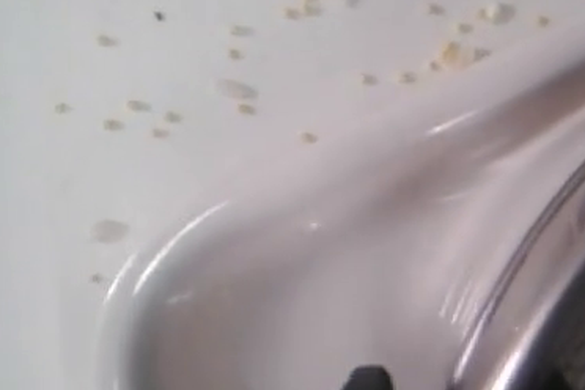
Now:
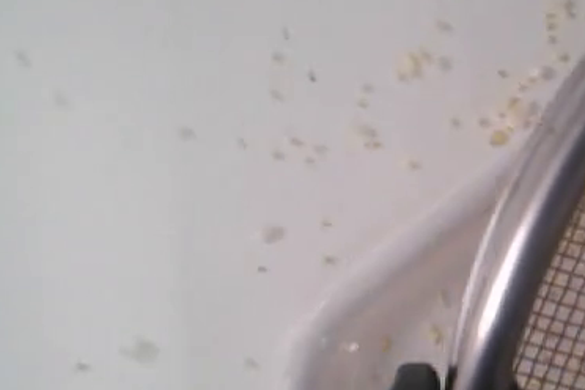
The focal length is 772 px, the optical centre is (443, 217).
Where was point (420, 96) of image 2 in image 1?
[316, 41]
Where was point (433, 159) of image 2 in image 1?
[335, 131]
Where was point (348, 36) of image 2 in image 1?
out of view
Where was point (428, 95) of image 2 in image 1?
[328, 39]
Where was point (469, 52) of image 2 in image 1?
out of view
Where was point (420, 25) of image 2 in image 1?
out of view
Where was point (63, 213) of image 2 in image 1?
out of view
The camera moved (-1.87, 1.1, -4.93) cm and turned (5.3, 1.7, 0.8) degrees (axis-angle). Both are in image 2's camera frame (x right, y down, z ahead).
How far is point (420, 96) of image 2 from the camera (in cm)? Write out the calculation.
Match in image 1: (316, 41)
Lens distortion: small
With the camera's turn undone = (316, 41) rotated by (-5.3, -1.7, -0.8) degrees = (293, 116)
Disparity in x = 293 - 420 = -127 px
Pixels from centre = 293 - 443 = -150 px
Depth = (focal length * move right - pixels from centre * move ahead) / disparity = (772 * (-1.87) - (-150) * (-4.93)) / (-127) = (-1443.64 - 739.5) / (-127) = -2183.14 / (-127) = 17.2 cm
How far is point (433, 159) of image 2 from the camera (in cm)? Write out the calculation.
Match in image 1: (335, 131)
Lens distortion: small
With the camera's turn undone = (335, 131) rotated by (-5.3, -1.7, -0.8) degrees = (312, 204)
Disparity in x = 312 - 433 = -121 px
Pixels from centre = 312 - 443 = -131 px
Depth = (focal length * move right - pixels from centre * move ahead) / disparity = (772 * (-1.87) - (-131) * (-4.93)) / (-121) = (-1443.64 - 645.83) / (-121) = -2089.47 / (-121) = 17.3 cm
